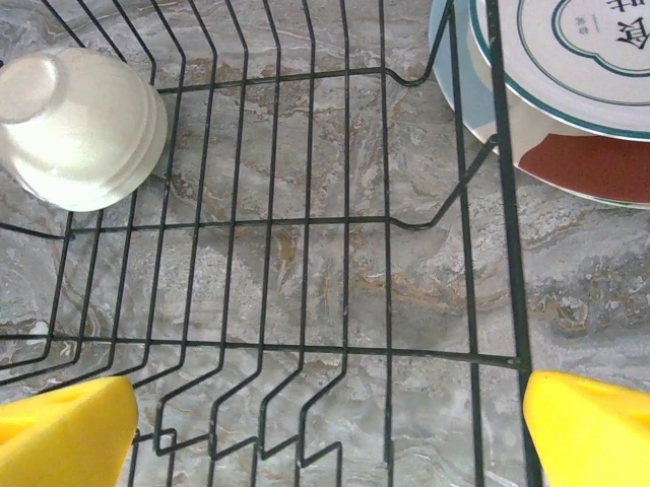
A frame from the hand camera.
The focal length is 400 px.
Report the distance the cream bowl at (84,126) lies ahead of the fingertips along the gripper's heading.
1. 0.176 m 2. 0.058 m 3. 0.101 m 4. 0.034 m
1
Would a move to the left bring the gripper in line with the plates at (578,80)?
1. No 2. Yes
1
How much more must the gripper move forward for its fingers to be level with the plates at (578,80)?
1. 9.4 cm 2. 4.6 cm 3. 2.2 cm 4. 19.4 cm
4
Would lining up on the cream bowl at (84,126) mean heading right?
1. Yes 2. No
2
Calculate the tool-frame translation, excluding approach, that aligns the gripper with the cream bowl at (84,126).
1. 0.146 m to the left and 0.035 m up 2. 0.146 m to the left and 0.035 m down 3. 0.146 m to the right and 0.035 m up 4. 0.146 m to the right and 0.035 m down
1
